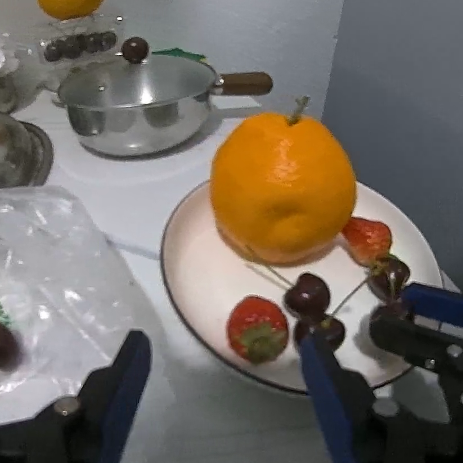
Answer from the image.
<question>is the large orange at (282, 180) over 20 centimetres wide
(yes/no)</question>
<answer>No.</answer>
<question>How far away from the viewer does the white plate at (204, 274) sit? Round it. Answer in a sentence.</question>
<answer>The camera is 22 centimetres from the white plate at (204, 274).</answer>
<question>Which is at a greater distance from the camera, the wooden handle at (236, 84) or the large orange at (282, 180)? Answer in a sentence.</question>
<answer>It's the wooden handle.</answer>
